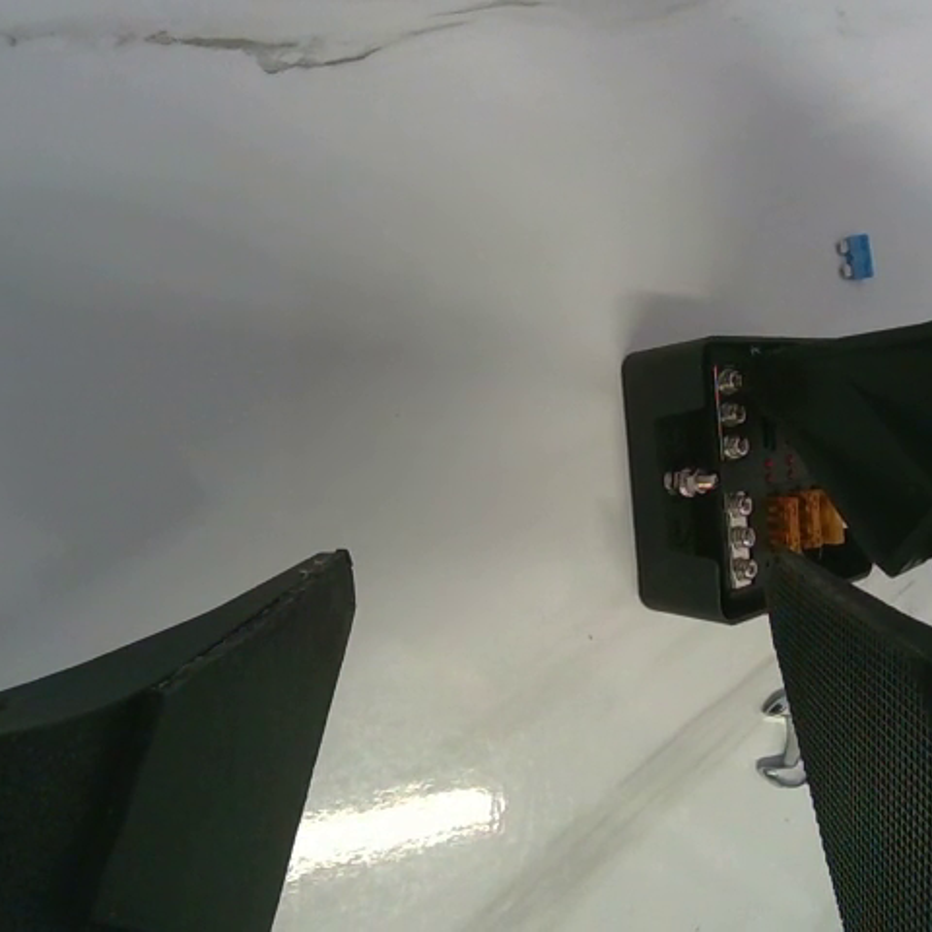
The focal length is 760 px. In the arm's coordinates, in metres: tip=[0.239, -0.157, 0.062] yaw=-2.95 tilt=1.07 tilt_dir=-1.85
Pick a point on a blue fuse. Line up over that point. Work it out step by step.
Blue fuse: pixel (855, 247)
Where the gripper would land: (395, 544)
Offset right in the image ≈ 0.212 m
Offset up in the image ≈ 0.115 m
Image right, in the arm's axes = (cos(yaw), sin(yaw)) = (cos(-2.95), sin(-2.95)) = (-0.982, -0.190)
Image up, in the arm's axes = (-sin(yaw), cos(yaw)) = (0.190, -0.982)
Move = offset right × image right + offset up × image up = 0.212 × (-0.982, -0.190) + 0.115 × (0.190, -0.982) = (-0.186, -0.153) m
Target = tip + move = (0.239, -0.157) + (-0.186, -0.153) = (0.053, -0.310) m
Distance to move = √((-0.186)² + (-0.153)²) = 0.241 m
Lined up before the move (within 0.02 m)? 0.241 ≥ 0.02, so no
